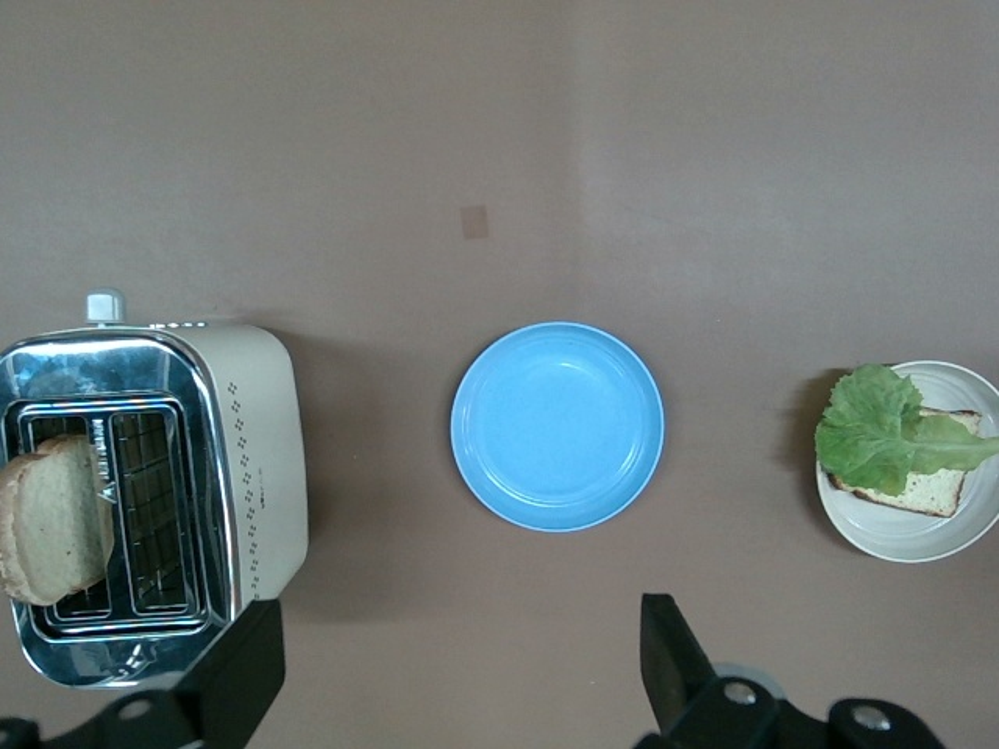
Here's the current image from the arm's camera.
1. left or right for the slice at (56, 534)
I'm going with left.
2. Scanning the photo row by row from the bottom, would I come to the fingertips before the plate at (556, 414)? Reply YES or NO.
YES.
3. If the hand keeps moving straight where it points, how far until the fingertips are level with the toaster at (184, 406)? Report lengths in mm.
It's 233 mm.
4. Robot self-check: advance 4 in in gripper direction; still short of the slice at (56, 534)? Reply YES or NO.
YES.
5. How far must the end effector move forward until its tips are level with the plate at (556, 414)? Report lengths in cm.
Looks like 41.5 cm.
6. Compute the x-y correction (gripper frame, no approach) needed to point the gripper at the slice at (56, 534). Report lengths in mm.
It's 278 mm to the left and 56 mm down in the gripper's frame.
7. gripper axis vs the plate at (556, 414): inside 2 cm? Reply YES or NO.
NO.
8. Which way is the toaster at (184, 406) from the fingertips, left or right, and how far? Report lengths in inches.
It comes to 7.9 in to the left.
